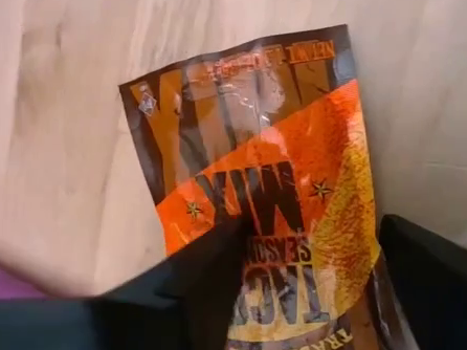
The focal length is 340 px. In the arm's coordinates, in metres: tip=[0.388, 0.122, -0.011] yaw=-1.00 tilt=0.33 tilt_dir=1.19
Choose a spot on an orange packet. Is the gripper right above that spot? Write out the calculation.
Orange packet: pixel (259, 183)
Spot straight below the gripper: (312, 235)
Gap right in the image ≈ -0.013 m
Gap up in the image ≈ 0.019 m
Image right, in the arm's axes = (cos(yaw), sin(yaw)) = (cos(-1.00), sin(-1.00)) = (0.540, -0.841)
Image up, in the arm's axes = (-sin(yaw), cos(yaw)) = (0.841, 0.540)
Move = gap right × image right + gap up × image up = -0.013 × (0.540, -0.841) + 0.019 × (0.841, 0.540) = (0.009, 0.021) m
Target = tip + move = (0.388, 0.122) + (0.009, 0.021) = (0.397, 0.143) m
Distance to move = √(0.009² + 0.021²) = 0.023 m
Lined up (within 0.02 m)? 0.023 ≥ 0.02, so no
